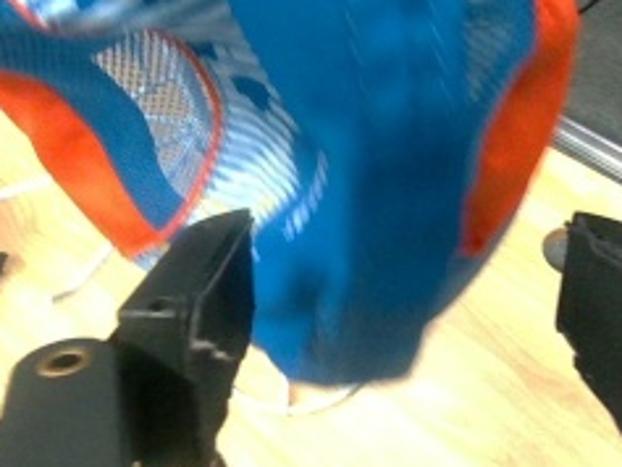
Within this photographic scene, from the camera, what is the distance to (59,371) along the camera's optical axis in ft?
0.22

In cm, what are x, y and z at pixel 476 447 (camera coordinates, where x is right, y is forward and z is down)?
(10.7, 36.2, 13.8)

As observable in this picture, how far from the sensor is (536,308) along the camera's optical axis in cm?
41.3

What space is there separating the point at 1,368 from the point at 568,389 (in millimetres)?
412

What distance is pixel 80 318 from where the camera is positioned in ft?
1.52

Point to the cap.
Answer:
(347, 111)

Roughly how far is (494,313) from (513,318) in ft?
0.04

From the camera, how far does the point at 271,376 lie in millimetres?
411

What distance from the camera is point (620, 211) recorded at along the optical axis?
1.486ft

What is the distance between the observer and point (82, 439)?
57mm

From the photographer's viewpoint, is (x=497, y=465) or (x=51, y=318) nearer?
(x=497, y=465)

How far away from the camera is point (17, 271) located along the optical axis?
50.1 centimetres

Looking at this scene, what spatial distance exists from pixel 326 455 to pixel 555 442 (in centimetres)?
14.7

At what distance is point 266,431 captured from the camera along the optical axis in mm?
387

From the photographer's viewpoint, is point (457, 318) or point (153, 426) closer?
point (153, 426)

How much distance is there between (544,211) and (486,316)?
11.3 cm

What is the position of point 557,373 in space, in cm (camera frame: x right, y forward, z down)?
(17.0, 38.2, 9.7)

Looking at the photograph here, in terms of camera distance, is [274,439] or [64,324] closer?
[274,439]
